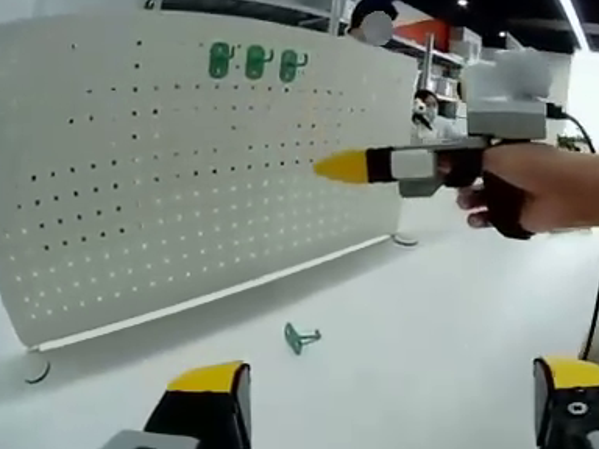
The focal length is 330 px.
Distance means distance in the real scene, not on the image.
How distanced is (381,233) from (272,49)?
0.42 m

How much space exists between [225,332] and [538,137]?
0.39 m

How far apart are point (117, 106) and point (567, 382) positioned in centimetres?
41.1

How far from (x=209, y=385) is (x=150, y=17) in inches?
14.38

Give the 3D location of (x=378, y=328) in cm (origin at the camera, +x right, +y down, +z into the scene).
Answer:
(9.4, 13.2, 39.4)

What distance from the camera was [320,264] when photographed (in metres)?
0.56

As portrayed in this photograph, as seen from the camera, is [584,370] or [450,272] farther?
[450,272]

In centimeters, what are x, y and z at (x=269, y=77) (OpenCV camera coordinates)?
(-4.8, -19.0, 40.5)

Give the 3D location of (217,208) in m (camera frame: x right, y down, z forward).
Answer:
(-0.109, -0.020, 0.426)

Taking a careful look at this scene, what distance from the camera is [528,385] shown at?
0.859 feet

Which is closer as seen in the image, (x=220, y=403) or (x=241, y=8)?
(x=220, y=403)

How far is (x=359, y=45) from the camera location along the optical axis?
47.0 centimetres

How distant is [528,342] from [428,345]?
0.448ft

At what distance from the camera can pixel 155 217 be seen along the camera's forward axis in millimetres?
377

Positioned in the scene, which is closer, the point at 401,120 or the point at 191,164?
the point at 191,164

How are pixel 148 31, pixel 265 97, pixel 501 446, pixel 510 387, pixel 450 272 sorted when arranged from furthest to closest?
pixel 450 272
pixel 265 97
pixel 148 31
pixel 510 387
pixel 501 446

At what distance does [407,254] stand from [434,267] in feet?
0.21

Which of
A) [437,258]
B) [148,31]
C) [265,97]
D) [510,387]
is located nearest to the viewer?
[510,387]

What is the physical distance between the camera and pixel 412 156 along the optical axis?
0.23m

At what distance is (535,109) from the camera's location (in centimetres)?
18.5

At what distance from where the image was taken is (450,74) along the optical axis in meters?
4.07

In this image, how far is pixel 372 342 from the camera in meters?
0.37

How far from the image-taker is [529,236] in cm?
21.8
